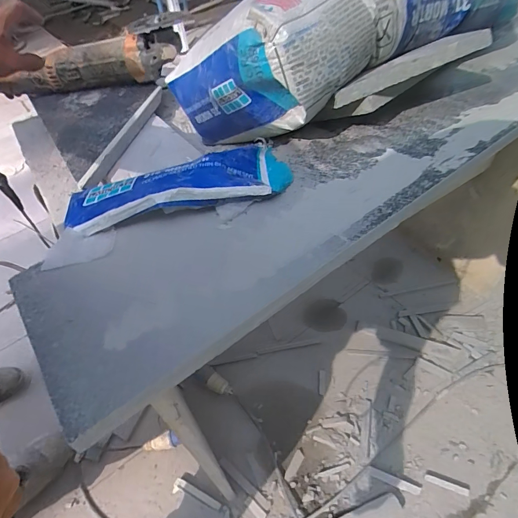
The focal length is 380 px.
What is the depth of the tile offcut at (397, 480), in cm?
89.5
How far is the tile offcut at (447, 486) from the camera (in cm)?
87.7
